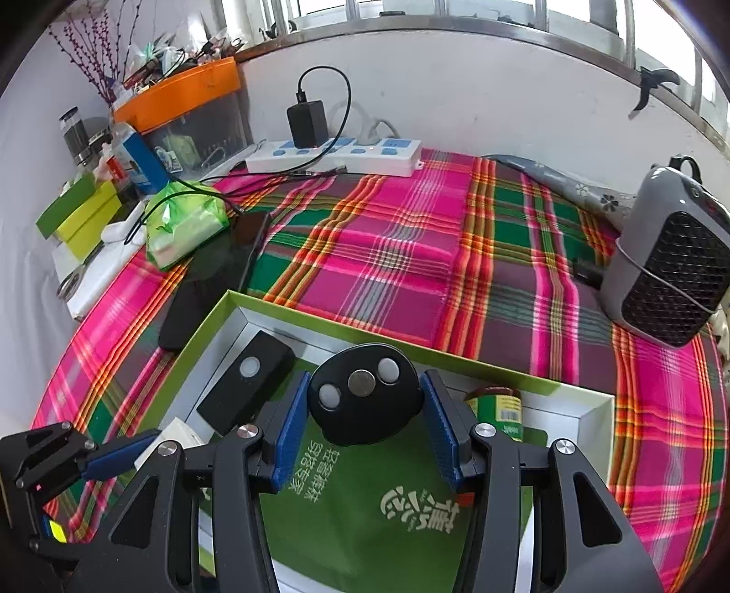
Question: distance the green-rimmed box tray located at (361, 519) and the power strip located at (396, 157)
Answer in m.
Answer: approx. 0.334 meters

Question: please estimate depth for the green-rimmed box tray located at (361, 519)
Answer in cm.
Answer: approx. 10.9 centimeters

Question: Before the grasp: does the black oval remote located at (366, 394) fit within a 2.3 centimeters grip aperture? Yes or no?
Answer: no

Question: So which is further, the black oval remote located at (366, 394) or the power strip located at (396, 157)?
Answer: the power strip

